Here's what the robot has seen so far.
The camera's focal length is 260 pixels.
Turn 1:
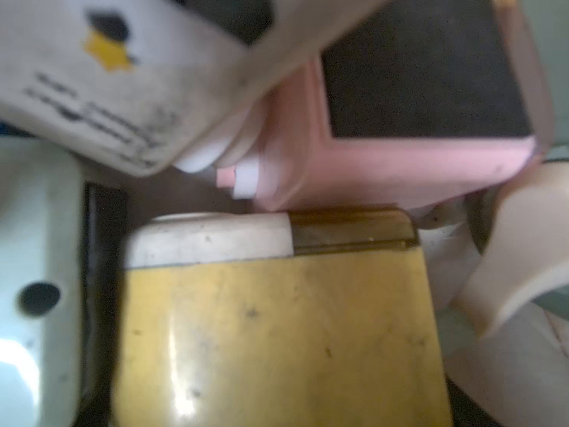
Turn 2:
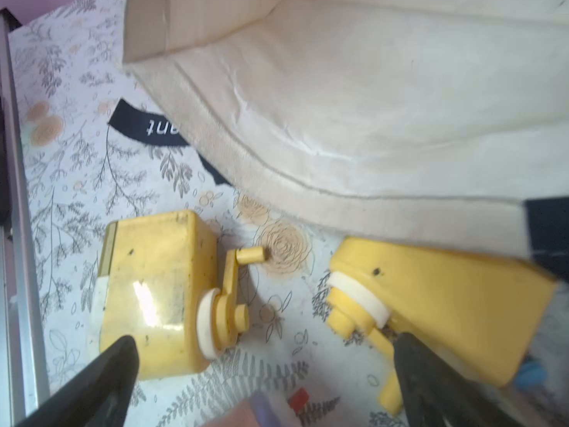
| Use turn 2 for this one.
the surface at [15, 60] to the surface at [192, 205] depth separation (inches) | 4.6 |
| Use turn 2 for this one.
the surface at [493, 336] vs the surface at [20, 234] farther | surface at [20, 234] |
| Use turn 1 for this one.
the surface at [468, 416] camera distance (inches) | 2.5 |
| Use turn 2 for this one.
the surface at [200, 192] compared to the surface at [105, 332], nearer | surface at [105, 332] |
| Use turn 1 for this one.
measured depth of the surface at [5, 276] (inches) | 1.9 |
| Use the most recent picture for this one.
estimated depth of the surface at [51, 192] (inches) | 9.1 |
